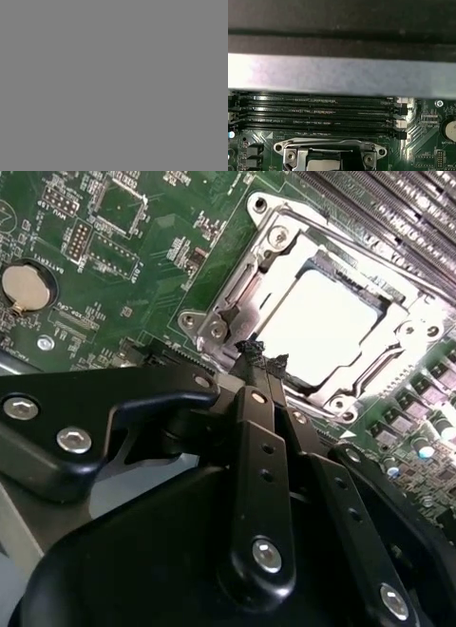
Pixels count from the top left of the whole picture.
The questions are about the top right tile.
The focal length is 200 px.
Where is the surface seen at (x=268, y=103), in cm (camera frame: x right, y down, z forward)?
(-6.7, 1.6, 18.1)

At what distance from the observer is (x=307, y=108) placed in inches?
7.17

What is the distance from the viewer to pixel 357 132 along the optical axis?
18.3 centimetres

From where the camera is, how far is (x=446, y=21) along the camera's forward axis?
0.035 metres

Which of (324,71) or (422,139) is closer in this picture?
(324,71)

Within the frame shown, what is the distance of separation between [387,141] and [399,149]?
14mm

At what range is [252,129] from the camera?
0.181 meters

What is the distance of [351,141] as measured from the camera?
0.181m

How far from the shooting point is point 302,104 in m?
0.182

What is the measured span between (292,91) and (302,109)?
0.493 ft

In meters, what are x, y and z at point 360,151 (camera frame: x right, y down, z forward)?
(0.017, 0.059, 0.181)

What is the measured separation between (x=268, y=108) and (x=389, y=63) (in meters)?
0.165

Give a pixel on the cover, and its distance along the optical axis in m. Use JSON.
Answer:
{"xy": [330, 146], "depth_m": 0.180}

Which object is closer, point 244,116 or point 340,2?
point 340,2

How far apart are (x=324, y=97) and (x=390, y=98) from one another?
0.060m

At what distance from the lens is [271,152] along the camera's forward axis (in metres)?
0.182

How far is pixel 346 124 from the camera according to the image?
0.183m
